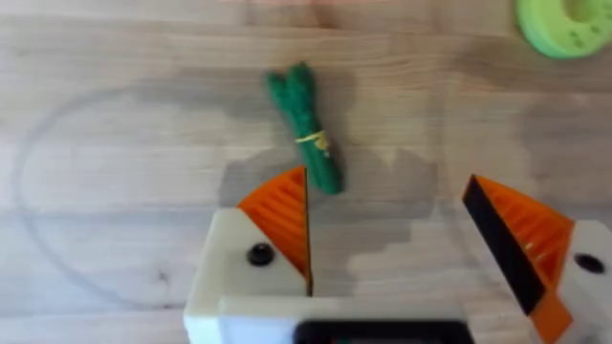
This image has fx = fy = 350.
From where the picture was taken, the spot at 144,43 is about 25 cm away.
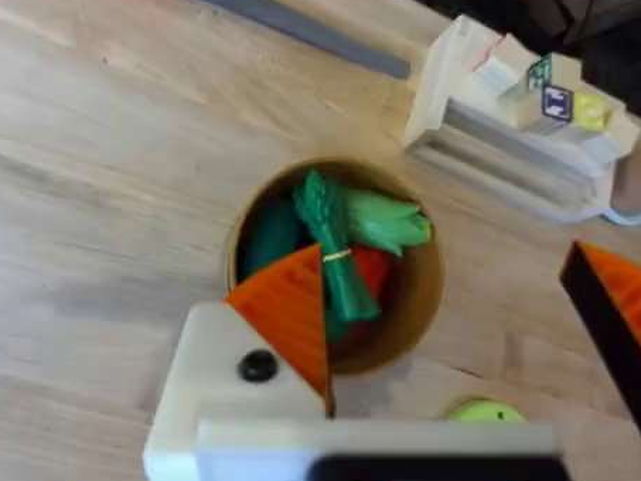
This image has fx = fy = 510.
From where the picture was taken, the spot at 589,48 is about 170 cm away.
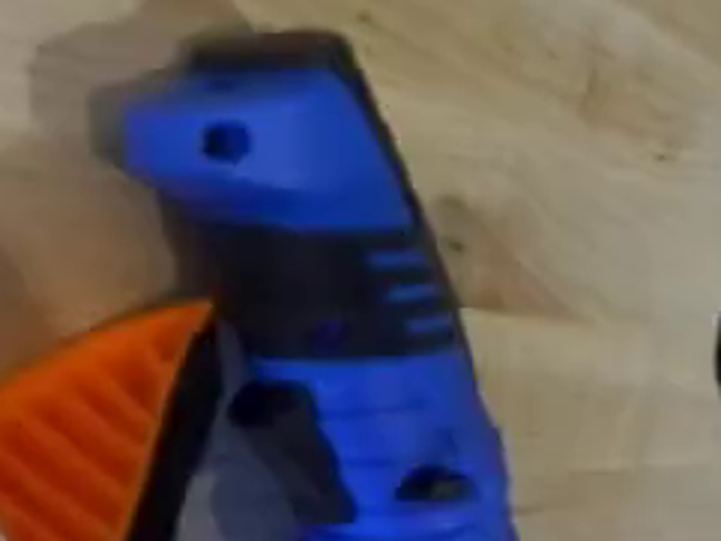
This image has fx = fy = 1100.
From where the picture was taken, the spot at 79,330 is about 19 cm away.
